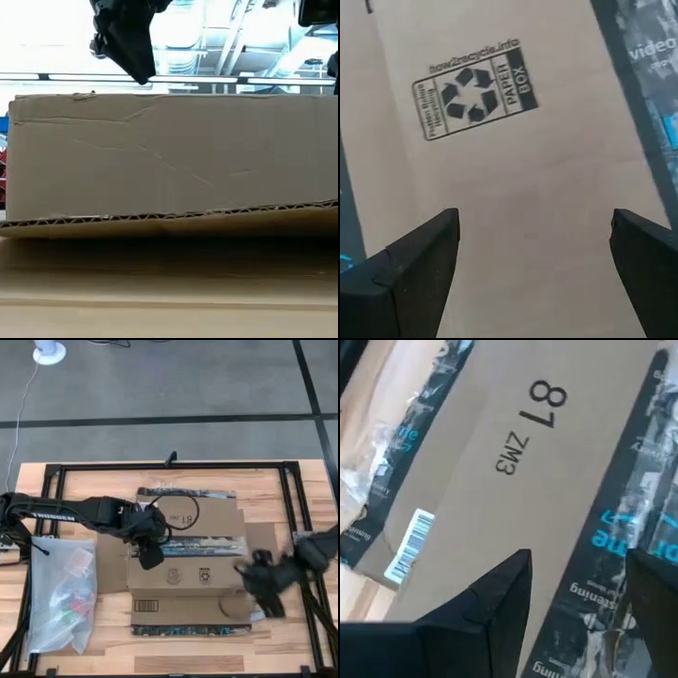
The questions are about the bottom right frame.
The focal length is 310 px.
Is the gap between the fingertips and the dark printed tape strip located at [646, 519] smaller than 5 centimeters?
no
